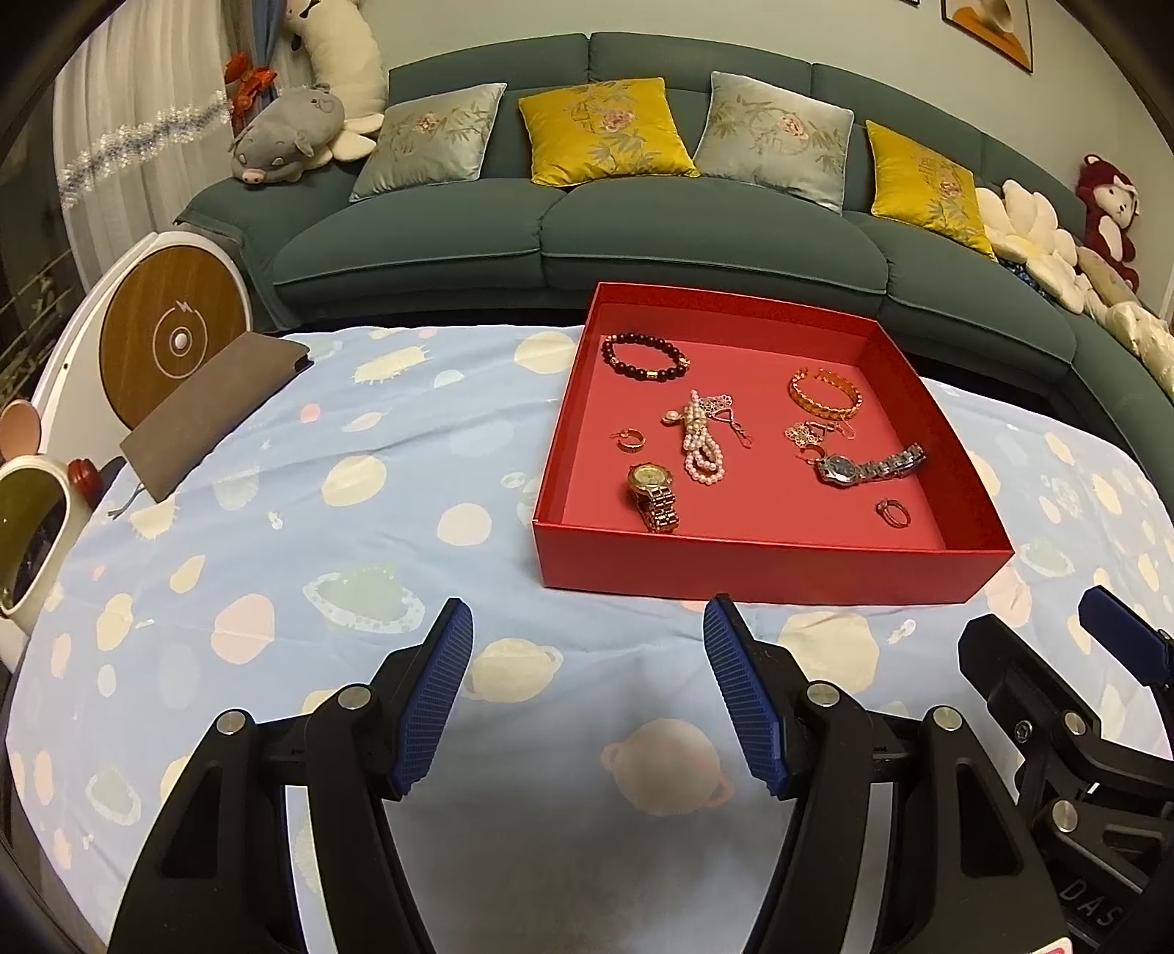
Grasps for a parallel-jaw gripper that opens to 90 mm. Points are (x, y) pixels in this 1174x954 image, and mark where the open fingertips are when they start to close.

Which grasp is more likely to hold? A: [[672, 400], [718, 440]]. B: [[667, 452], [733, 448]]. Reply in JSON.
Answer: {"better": "B", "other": "slips"}

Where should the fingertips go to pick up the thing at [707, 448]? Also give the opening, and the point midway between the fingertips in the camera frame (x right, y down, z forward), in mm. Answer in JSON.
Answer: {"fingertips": [[649, 429], [733, 428]], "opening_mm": 54, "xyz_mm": [64, -40, 275]}

